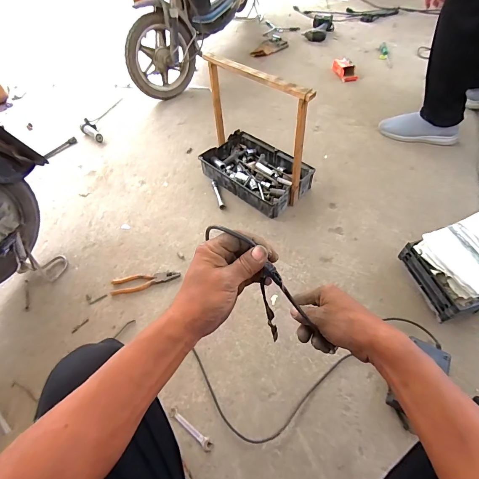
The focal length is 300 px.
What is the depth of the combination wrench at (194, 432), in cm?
64.9
